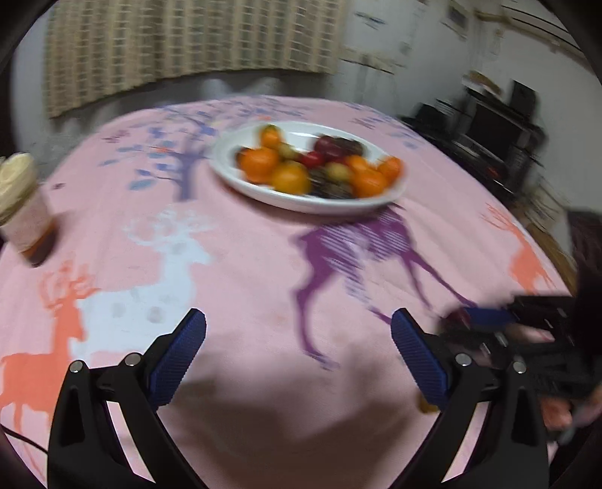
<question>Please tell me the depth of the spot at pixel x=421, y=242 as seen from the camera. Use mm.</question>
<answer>230 mm</answer>
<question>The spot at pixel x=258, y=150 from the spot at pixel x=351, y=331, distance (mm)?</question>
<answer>206 mm</answer>
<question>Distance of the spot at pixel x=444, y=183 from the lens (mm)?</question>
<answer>342 mm</answer>
